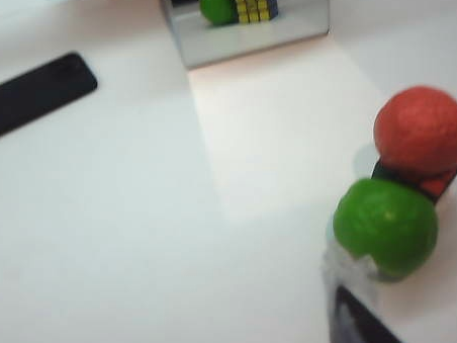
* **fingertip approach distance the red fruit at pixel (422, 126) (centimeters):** 24.1
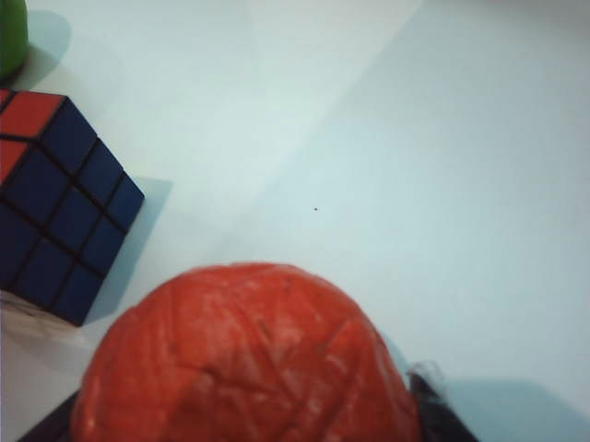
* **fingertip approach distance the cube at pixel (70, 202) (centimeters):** 5.4
